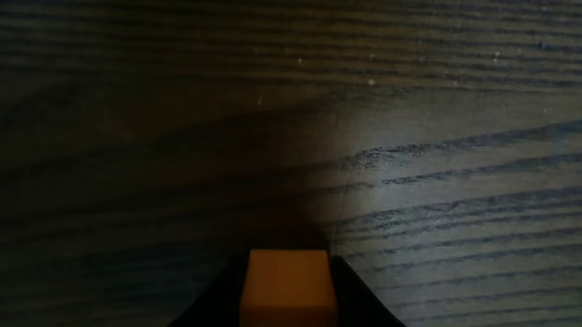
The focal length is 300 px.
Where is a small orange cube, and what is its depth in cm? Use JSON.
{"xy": [287, 300], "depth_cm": 7.6}
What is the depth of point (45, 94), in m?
0.083
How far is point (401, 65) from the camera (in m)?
0.085
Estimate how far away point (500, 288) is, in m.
0.106
